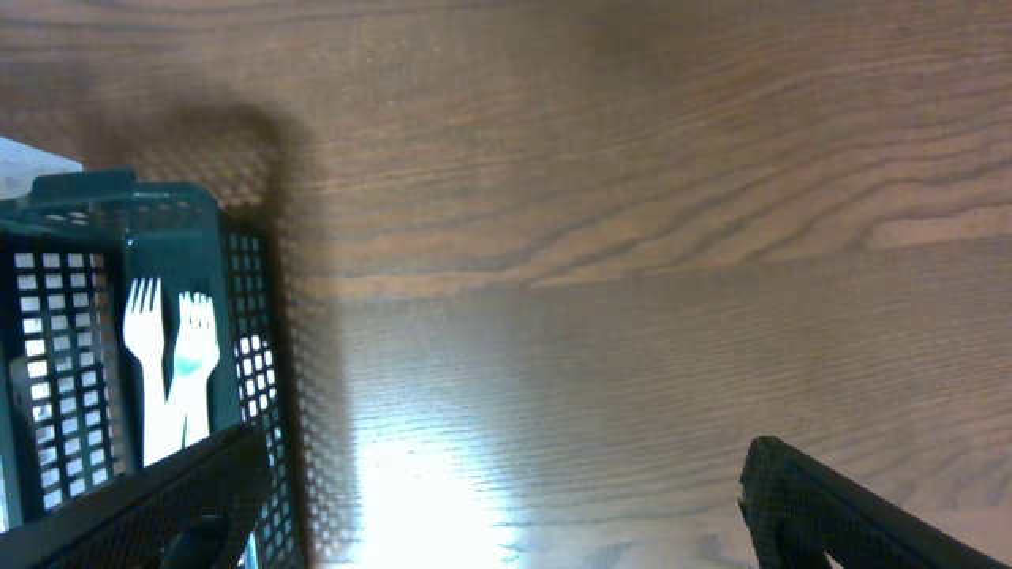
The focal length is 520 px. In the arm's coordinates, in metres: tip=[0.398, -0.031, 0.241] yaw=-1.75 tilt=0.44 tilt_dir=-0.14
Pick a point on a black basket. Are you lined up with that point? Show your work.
Black basket: pixel (103, 229)
Where the gripper would land: (508, 338)
Offset right in the picture ≈ -0.254 m
Offset up in the picture ≈ 0.068 m
Picture right, in the arm's axes = (cos(yaw), sin(yaw)) = (cos(-1.75), sin(-1.75)) = (-0.178, -0.984)
Picture up, in the arm's axes = (-sin(yaw), cos(yaw)) = (0.984, -0.178)
Move = offset right × picture right + offset up × picture up = -0.254 × (-0.178, -0.984) + 0.068 × (0.984, -0.178) = (0.112, 0.238) m
New position = tip + move = (0.398, -0.031) + (0.112, 0.238) = (0.510, 0.207) m
Length of the move = √(0.112² + 0.238²) = 0.263 m
Lined up (within 0.02 m)? 0.263 ≥ 0.02, so no
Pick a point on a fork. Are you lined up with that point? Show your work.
Fork: pixel (143, 318)
Where the gripper would land: (508, 338)
Offset right in the picture ≈ -0.247 m
Offset up in the picture ≈ 0.010 m
Picture right, in the arm's axes = (cos(yaw), sin(yaw)) = (cos(-1.75), sin(-1.75)) = (-0.178, -0.984)
Picture up, in the arm's axes = (-sin(yaw), cos(yaw)) = (0.984, -0.178)
Move = offset right × picture right + offset up × picture up = -0.247 × (-0.178, -0.984) + 0.010 × (0.984, -0.178) = (0.054, 0.241) m
New position = tip + move = (0.398, -0.031) + (0.054, 0.241) = (0.452, 0.210) m
Length of the move = √(0.054² + 0.241²) = 0.247 m
Lined up (within 0.02 m)? 0.247 ≥ 0.02, so no
